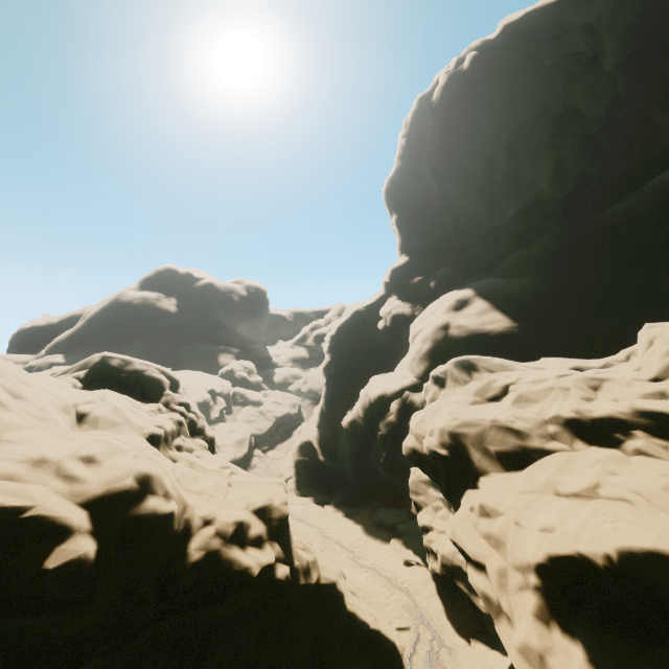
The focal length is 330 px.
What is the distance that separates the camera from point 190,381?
49.8m

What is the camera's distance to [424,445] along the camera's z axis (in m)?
12.8

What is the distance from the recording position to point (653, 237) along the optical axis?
72.7 feet

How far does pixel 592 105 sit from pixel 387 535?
38414mm

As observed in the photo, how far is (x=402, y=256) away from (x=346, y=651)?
34.7 m

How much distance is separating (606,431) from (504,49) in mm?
35256

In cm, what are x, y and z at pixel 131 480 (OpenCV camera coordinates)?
(-407, 292, 670)

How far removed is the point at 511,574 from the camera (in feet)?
26.2

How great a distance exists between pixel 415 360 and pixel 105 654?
22.6 meters

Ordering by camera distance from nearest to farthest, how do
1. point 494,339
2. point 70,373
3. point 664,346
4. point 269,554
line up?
1. point 269,554
2. point 664,346
3. point 70,373
4. point 494,339

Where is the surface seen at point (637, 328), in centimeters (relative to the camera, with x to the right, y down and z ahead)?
(1701, -32, 1880)

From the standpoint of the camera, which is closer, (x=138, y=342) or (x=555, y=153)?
(x=555, y=153)

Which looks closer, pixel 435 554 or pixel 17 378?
pixel 17 378

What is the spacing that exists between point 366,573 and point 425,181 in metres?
36.4

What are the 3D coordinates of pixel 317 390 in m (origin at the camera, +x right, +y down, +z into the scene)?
(-3.75, 12.16, 72.75)

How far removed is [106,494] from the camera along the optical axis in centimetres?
635

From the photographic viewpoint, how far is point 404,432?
23.6m

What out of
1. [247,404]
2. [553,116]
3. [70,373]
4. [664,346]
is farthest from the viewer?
[247,404]

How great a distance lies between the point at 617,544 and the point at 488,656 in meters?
9.61

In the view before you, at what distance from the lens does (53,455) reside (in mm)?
6363

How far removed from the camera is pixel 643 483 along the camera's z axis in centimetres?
800

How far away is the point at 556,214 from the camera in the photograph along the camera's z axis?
29.3 m
